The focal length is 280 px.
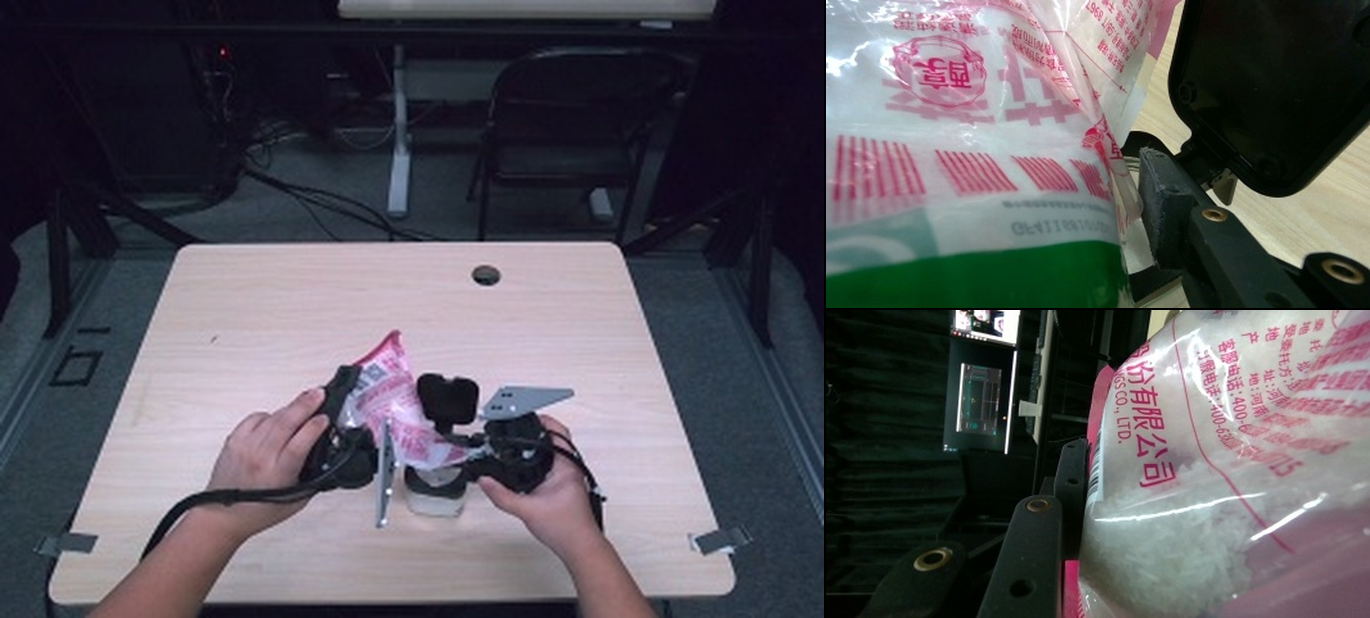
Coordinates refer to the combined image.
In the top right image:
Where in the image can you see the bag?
(966, 148)

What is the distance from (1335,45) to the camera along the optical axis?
0.070m

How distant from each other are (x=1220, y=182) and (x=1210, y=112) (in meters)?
0.033

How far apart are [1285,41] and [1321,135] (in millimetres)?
29

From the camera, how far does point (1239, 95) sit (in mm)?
103

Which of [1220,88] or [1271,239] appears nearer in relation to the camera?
[1220,88]

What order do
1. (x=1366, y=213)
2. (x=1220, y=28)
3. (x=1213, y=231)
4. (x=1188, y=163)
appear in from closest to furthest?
1. (x=1213, y=231)
2. (x=1220, y=28)
3. (x=1188, y=163)
4. (x=1366, y=213)

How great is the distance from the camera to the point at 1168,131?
0.245 metres

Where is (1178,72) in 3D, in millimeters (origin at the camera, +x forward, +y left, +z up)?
(129, -37, 38)

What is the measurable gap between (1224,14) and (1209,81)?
26 millimetres

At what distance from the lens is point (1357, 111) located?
2.75 inches

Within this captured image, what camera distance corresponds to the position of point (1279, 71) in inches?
3.37

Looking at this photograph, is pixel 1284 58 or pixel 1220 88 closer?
pixel 1284 58

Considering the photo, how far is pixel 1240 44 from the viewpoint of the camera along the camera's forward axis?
0.095 metres

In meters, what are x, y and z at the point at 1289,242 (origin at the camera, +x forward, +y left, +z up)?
(0.174, -0.121, -0.056)

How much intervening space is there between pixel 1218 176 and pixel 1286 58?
55 mm

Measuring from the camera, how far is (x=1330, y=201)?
18.3 centimetres

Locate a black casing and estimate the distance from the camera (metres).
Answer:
[1275, 90], 0.089 metres

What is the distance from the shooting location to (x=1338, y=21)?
68mm
